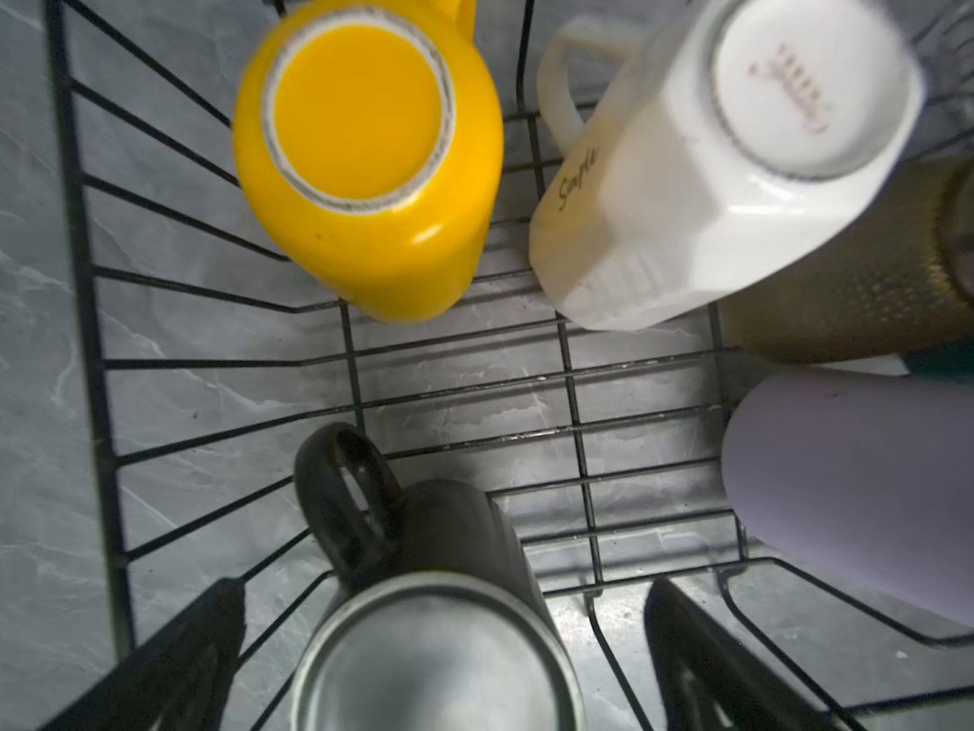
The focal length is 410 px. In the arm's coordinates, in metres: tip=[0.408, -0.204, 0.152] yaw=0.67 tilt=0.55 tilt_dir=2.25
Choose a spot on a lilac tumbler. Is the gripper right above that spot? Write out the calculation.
Lilac tumbler: pixel (889, 478)
Spot straight below the gripper: (442, 578)
Gap right in the picture ≈ 0.144 m
Gap up in the picture ≈ 0.021 m
Picture right, in the arm's axes = (cos(yaw), sin(yaw)) = (cos(0.67), sin(0.67)) = (0.784, 0.621)
Picture up, in the arm's axes = (-sin(yaw), cos(yaw)) = (-0.621, 0.784)
Move = gap right * picture right + gap up * picture up = 0.144 * (0.784, 0.621) + 0.021 * (-0.621, 0.784) = (0.100, 0.106) m
Goal = tip + move = (0.408, -0.204) + (0.100, 0.106) = (0.508, -0.098) m
Distance to move = sqrt(0.100^2 + 0.106^2) = 0.146 m
Lined up (within 0.02 m)? 0.146 >= 0.02, so no
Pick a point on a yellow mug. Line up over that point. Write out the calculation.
Yellow mug: pixel (369, 113)
Spot straight below the gripper: (442, 578)
Gap right in the picture ≈ -0.020 m
Gap up in the picture ≈ 0.117 m
Picture right, in the arm's axes = (cos(yaw), sin(yaw)) = (cos(0.67), sin(0.67)) = (0.784, 0.621)
Picture up, in the arm's axes = (-sin(yaw), cos(yaw)) = (-0.621, 0.784)
Move = gap right * picture right + gap up * picture up = -0.020 * (0.784, 0.621) + 0.117 * (-0.621, 0.784) = (-0.088, 0.079) m
Goal = tip + move = (0.408, -0.204) + (-0.088, 0.079) = (0.320, -0.125) m
Distance to move = sqrt((-0.088)^2 + 0.079^2) = 0.118 m
Lined up before moving (within 0.02 m)? 0.118 >= 0.02, so no
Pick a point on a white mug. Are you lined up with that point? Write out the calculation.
White mug: pixel (739, 143)
Spot straight below the gripper: (442, 578)
Gap right in the picture ≈ 0.069 m
Gap up in the picture ≈ 0.100 m
Picture right, in the arm's axes = (cos(yaw), sin(yaw)) = (cos(0.67), sin(0.67)) = (0.784, 0.621)
Picture up, in the arm's axes = (-sin(yaw), cos(yaw)) = (-0.621, 0.784)
Move = gap right * picture right + gap up * picture up = 0.069 * (0.784, 0.621) + 0.100 * (-0.621, 0.784) = (-0.008, 0.121) m
Goal = tip + move = (0.408, -0.204) + (-0.008, 0.121) = (0.400, -0.083) m
Distance to move = sqrt((-0.008)^2 + 0.121^2) = 0.121 m
Lined up (within 0.02 m)? 0.121 >= 0.02, so no
